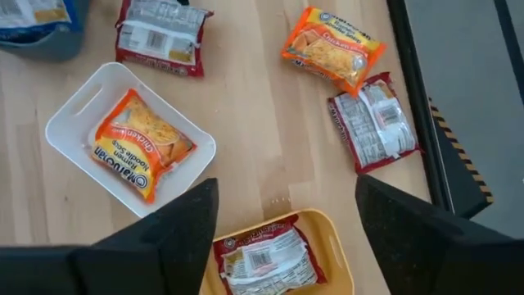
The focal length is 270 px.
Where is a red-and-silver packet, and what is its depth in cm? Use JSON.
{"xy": [159, 24], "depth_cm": 41.0}
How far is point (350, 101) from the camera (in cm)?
43.9
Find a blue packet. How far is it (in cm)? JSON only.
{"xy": [31, 17], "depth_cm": 35.1}
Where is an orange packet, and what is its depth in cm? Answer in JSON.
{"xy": [328, 47], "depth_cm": 42.1}
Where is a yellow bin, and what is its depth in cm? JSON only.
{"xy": [313, 224], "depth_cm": 41.3}
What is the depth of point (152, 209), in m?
0.38
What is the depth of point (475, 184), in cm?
131.7
